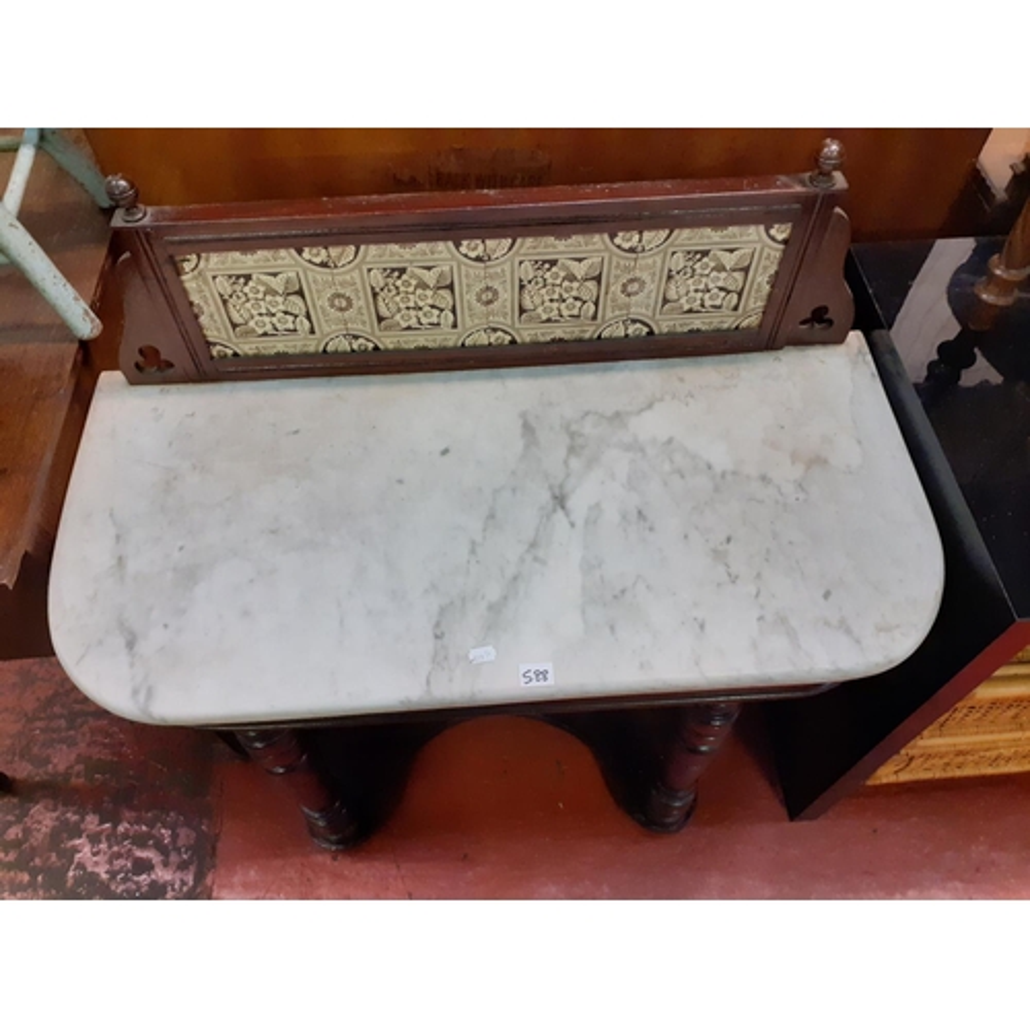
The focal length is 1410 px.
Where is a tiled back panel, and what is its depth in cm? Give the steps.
Location: (483, 291)
Edge pixels: (194, 307), (775, 275)
Size in the image = √((775 − 194)² + (307 − 275)²) = 582 px
True size ≈ 65.9 cm
Distance = focal length × true size ÷ size in the image = 1410 × 65.9 ÷ 582 = 159.7 cm
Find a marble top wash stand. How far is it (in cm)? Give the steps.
Location: (489, 528)
Edge pixels: (62, 540), (928, 516)
Size in the image = √((928 − 62)² + (540 − 516)²) = 866 px
True size ≈ 96.0 cm
Distance = focal length × true size ÷ size in the image = 1410 × 96.0 ÷ 866 = 156.3 cm
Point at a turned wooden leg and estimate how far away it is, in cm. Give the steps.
Location: (303, 785)
Edge pixels: (258, 730), (351, 843)
Size in the image = √((351 − 258)² + (843 − 730)²) = 146 px
True size ≈ 18.6 cm
Distance = focal length × true size ÷ size in the image = 1410 × 18.6 ÷ 146 = 179.6 cm
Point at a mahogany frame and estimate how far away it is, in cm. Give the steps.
Location: (481, 217)
Edge pixels: (122, 285), (845, 248)
Size in the image = √((845 − 122)² + (285 − 248)²) = 724 px
True size ≈ 78.7 cm
Distance = focal length × true size ÷ size in the image = 1410 × 78.7 ÷ 724 = 153.3 cm
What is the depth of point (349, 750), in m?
2.030
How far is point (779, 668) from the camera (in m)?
1.487
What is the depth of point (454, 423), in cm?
164.0
